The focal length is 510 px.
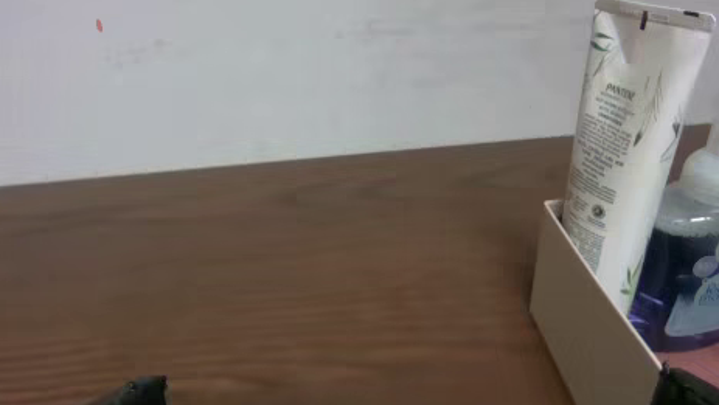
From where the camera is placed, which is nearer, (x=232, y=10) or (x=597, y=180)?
(x=597, y=180)

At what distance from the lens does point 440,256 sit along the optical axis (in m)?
0.425

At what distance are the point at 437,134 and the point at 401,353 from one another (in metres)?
0.350

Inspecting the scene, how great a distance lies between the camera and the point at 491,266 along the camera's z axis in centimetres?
40.9

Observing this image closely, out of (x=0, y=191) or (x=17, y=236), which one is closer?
(x=17, y=236)

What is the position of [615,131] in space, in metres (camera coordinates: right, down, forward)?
(0.130, -0.036, 0.246)

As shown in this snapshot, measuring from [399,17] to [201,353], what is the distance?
39.5 centimetres

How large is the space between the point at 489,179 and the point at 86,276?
1.303ft

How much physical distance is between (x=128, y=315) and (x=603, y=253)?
0.336 m

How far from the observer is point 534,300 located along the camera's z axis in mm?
339

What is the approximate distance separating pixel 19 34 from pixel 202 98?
0.181m

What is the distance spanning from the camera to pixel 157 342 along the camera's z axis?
36.1 cm

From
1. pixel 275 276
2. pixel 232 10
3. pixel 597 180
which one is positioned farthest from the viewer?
pixel 232 10

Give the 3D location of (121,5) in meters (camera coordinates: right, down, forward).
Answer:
(-0.237, -0.197, 0.530)

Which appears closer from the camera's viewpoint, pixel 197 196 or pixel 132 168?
pixel 197 196

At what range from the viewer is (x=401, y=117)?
60.8 cm

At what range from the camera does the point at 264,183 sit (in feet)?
1.882

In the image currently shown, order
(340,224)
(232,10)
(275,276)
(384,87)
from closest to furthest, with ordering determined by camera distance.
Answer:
(275,276), (340,224), (232,10), (384,87)

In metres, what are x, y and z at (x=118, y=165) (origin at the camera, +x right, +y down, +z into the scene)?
(-0.280, -0.043, 0.613)

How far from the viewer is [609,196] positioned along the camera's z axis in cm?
25.3

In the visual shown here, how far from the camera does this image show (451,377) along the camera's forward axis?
12.22 inches

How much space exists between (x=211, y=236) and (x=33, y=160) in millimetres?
275

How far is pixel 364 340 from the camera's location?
0.346 m
